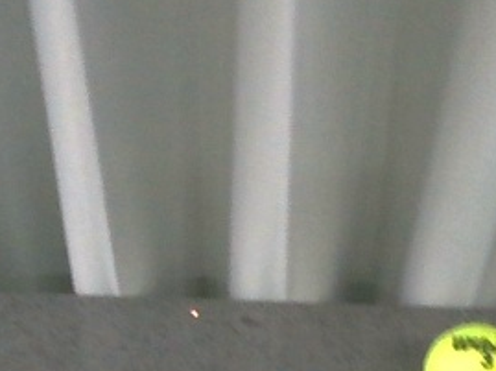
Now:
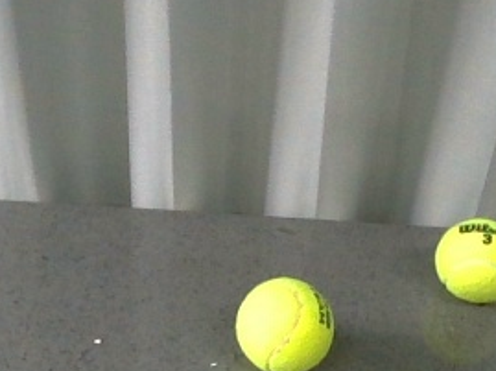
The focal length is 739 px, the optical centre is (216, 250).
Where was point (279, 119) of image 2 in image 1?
[236, 196]
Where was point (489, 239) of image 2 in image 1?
[490, 361]
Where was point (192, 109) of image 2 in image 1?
[131, 189]
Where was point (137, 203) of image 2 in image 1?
[79, 288]
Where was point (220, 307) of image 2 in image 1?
out of view
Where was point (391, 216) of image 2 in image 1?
[377, 292]
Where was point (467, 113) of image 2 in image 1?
[462, 185]
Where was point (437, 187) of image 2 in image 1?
[429, 265]
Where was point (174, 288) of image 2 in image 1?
out of view
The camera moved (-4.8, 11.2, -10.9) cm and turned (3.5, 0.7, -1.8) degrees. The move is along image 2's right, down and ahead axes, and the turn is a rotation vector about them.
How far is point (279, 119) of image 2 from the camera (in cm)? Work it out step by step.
Match in image 1: (236, 196)
Lens distortion: small
With the camera's turn undone = (236, 196) rotated by (-3.5, -0.7, 1.8) degrees = (228, 242)
Parallax in y = 242 - 119 = 123 px
Pixels from centre = 242 - 250 = -8 px
Depth = (focal length * move down - pixels from centre * move ahead) / parallax = (739 * 11.2 - (-8) * (-10.9)) / 123 = (8276.8 - 87.2) / 123 = 8189.6 / 123 = 66.6 cm
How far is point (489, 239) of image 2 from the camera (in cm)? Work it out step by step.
Match in image 1: (490, 361)
Lens distortion: small
With the camera's turn undone = (490, 361) rotated by (-3.5, -0.7, 1.8) degrees = (478, 416)
Parallax in y = 416 - 239 = 177 px
Pixels from centre = 416 - 250 = 166 px
Depth = (focal length * move down - pixels from centre * move ahead) / parallax = (739 * 11.2 - 166 * (-10.9)) / 177 = (8276.8 - (-1809.4)) / 177 = 10086.2 / 177 = 57.0 cm
